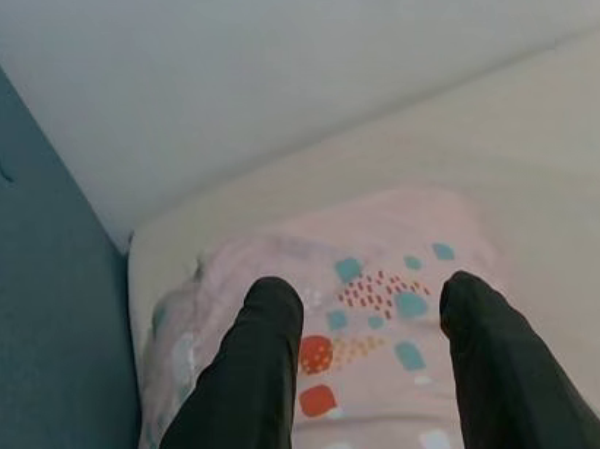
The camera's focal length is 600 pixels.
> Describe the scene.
Two dark gripper fingers reach over a soft pink item, like a pillow, printed with teal, red and orange shapes. It rests on a plain cream surface. A pale wall or panel is behind it, and a blue-grey surface is on the left.
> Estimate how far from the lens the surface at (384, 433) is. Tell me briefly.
The camera is 15.2 inches from the surface at (384, 433).
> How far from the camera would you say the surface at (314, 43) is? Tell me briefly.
34.8 inches.
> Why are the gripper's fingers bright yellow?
They aren't; they're black or very dark.
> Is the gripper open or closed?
It's open.
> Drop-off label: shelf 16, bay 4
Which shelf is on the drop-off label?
The label says shelf 16.
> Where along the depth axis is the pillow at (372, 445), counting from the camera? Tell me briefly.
Looks like 15.0 inches.
